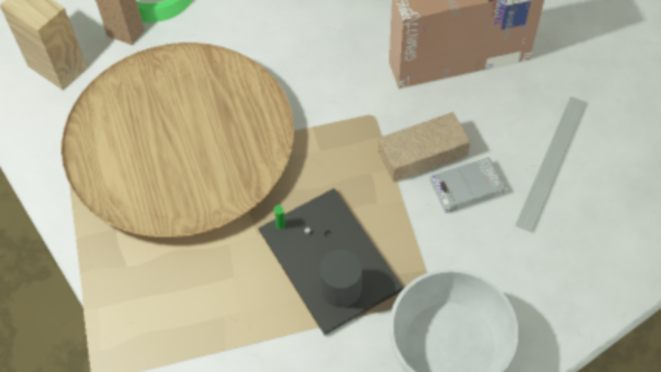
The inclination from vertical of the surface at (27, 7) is 90°.
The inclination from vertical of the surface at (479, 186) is 89°.
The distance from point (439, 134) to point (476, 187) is 7.0 centimetres.
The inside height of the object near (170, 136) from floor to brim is 2.1 centimetres.
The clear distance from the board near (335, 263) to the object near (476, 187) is 8.6 centimetres.
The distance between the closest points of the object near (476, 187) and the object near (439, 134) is 1.3 centimetres.
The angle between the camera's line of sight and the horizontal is 60°.
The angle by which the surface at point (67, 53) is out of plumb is 0°.
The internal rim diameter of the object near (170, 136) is 24.6 centimetres.
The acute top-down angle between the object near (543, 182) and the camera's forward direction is 28°.
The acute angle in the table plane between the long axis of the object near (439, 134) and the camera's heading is 70°.
